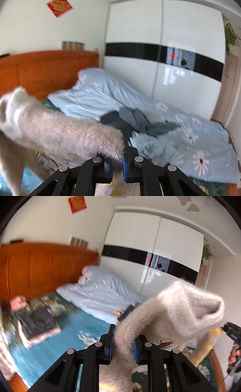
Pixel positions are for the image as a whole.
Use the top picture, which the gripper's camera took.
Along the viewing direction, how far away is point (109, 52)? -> about 70.9 in
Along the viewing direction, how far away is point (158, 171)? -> about 2.5 in
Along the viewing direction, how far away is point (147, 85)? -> about 62.2 in
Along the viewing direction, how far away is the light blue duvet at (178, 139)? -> about 23.7 in
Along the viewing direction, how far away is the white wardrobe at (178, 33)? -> about 44.3 in
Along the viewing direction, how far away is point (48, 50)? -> about 41.9 in
